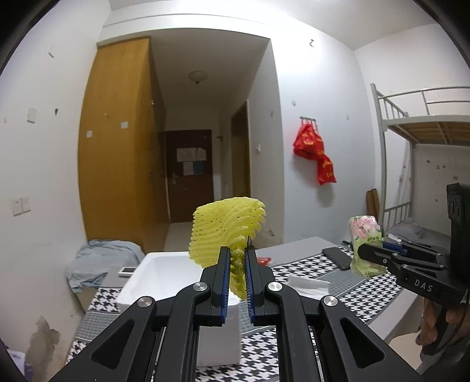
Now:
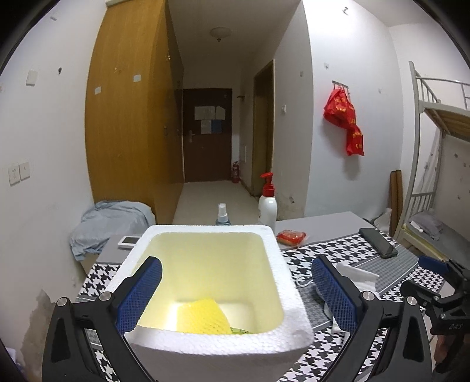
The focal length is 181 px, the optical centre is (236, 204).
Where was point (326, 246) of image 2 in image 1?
[289, 267]
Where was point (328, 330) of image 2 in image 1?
hidden
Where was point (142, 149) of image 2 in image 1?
[130, 192]
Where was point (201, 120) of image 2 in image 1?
[184, 162]
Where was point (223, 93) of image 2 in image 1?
[203, 134]
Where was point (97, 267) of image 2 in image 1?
[102, 290]
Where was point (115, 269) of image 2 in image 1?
[118, 291]
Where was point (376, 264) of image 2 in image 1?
[335, 275]
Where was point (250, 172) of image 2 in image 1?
hidden
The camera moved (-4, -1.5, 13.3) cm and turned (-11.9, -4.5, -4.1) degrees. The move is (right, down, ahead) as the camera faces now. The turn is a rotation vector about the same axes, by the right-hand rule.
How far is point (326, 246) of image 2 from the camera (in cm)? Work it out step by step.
Match in image 1: (289, 267)
Lens distortion: too large to triangulate
Estimated depth ≈ 45.8 cm
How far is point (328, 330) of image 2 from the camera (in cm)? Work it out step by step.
Match in image 1: hidden, so can't triangulate
Estimated depth ≈ 22.4 cm
